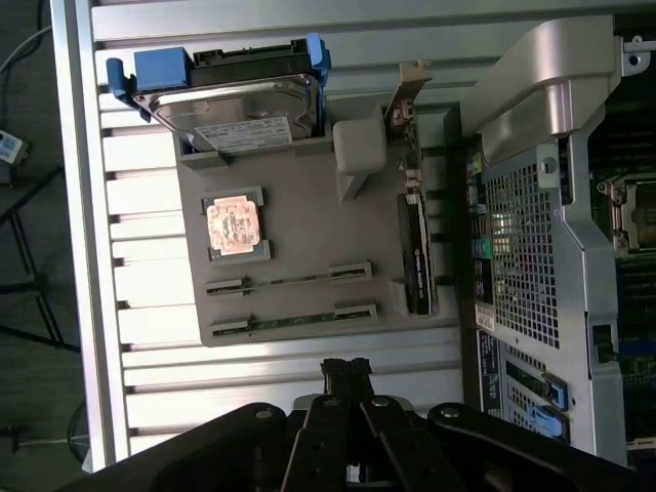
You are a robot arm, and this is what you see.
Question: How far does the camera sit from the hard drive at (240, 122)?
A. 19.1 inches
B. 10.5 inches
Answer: B

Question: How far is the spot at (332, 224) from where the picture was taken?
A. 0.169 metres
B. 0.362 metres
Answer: B

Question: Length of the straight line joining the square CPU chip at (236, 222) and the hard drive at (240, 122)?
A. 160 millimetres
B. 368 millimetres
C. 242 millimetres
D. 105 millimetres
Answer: D

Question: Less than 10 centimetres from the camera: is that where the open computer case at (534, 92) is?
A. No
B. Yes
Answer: A

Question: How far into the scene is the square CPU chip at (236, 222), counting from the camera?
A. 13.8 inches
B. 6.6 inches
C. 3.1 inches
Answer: A

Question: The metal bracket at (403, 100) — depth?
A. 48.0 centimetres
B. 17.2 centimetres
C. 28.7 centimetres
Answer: C

